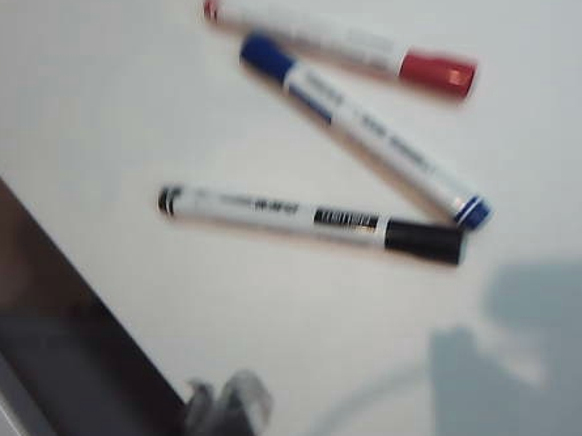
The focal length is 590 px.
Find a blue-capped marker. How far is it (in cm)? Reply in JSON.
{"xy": [298, 80], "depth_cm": 28.8}
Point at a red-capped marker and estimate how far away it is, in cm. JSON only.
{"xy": [441, 71], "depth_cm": 26.9}
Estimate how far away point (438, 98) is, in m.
0.280
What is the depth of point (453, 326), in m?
0.253
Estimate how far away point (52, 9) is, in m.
0.362
